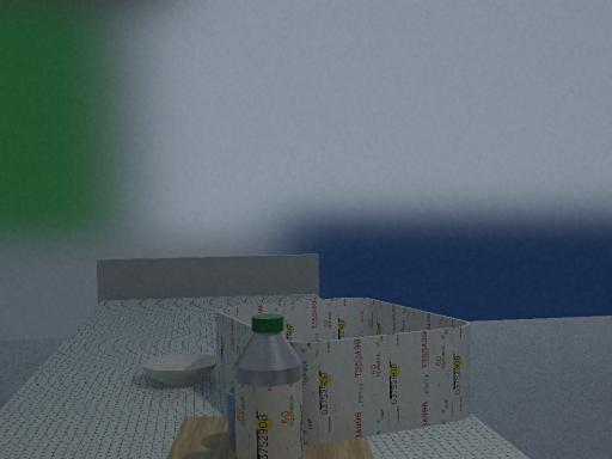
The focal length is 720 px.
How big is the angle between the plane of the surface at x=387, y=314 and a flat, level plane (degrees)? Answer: 90
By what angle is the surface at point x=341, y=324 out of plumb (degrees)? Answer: 0
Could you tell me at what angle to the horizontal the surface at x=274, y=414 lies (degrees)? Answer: 90
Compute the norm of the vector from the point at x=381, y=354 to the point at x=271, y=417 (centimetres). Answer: 17.1
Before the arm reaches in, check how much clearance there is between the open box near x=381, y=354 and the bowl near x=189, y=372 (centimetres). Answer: 0.9
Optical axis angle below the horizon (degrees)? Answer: 2
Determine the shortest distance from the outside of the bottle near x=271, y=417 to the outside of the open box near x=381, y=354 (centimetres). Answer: 3.9
